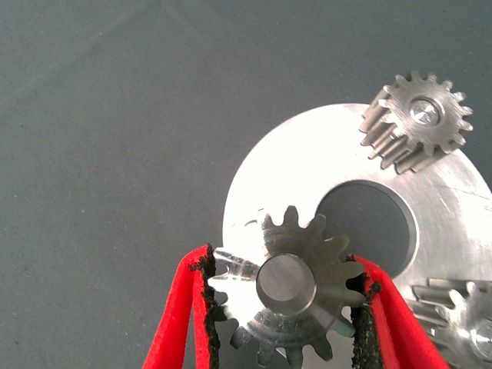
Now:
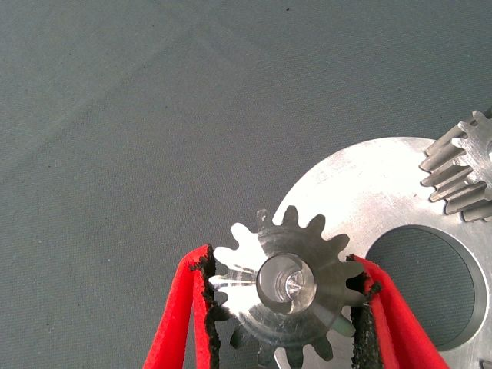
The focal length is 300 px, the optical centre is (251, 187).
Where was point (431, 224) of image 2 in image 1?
[370, 178]
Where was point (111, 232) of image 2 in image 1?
[85, 186]
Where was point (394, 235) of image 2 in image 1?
[340, 189]
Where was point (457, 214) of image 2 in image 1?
[392, 167]
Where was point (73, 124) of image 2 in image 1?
[45, 86]
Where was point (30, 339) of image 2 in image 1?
[10, 282]
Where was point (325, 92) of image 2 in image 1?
[284, 60]
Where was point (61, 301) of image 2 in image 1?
[38, 248]
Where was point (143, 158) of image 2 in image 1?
[114, 119]
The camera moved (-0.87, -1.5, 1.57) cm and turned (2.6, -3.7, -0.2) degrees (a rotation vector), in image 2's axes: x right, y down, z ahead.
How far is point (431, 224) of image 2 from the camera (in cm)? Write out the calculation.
Same point in image 1: (370, 178)
Lens distortion: small
Corrected for the turn = (370, 178) rotated by (-2.6, 3.7, 0.2) degrees = (393, 192)
Shift in x = 393 - 431 = -38 px
Pixels from centre = 393 - 251 = 142 px
Depth = (focal length · move right - pixels from centre · move ahead) / shift = (300 · (-0.87) - 142 · 1.57) / (-38) = (-261 - 222.94) / (-38) = -483.94 / (-38) = 12.7 cm
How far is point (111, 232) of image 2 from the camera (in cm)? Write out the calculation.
Same point in image 1: (85, 186)
Lens distortion: small
Corrected for the turn = (85, 186) rotated by (-2.6, 3.7, 0.2) degrees = (109, 199)
Shift in y = 199 - 232 = -33 px
Pixels from centre = 199 - 187 = 12 px
Depth = (focal length · move down - pixels from centre · move ahead) / shift = (300 · (-1.5) - 12 · 1.57) / (-33) = (-450 - 18.84) / (-33) = -468.84 / (-33) = 14.2 cm
